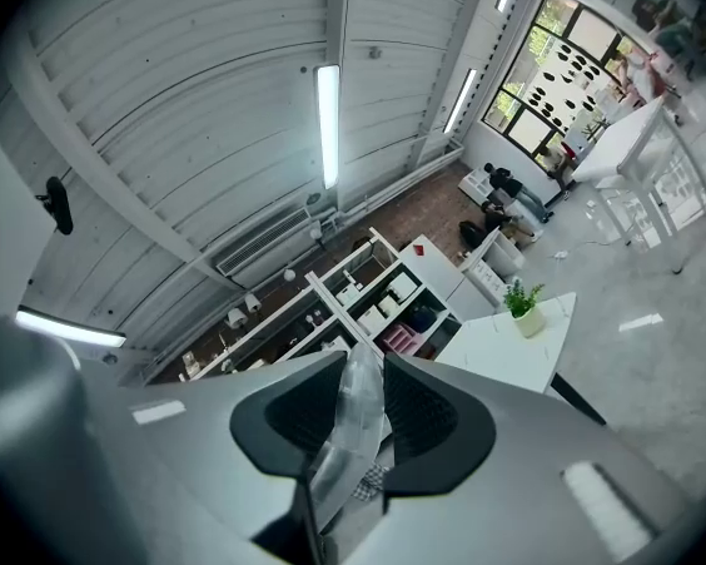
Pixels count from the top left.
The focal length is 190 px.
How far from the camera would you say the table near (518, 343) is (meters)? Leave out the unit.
0.517
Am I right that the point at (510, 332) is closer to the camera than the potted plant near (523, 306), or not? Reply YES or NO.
NO
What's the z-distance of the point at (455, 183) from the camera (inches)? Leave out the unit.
144.8
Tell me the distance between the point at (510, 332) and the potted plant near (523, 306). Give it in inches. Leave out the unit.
5.8
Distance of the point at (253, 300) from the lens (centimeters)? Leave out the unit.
215.4
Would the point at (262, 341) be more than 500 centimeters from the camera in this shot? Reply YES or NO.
NO
